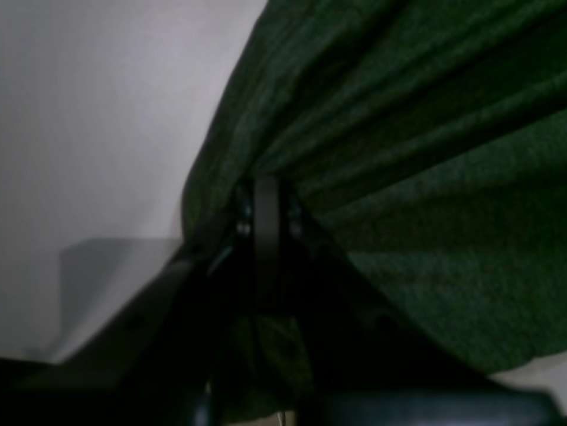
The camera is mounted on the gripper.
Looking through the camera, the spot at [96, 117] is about 11 centimeters away.
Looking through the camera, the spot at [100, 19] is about 11 centimeters away.
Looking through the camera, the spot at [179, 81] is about 11 centimeters away.
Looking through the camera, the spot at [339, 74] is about 12 centimeters away.
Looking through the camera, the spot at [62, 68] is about 11 centimeters away.
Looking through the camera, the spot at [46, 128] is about 11 centimeters away.
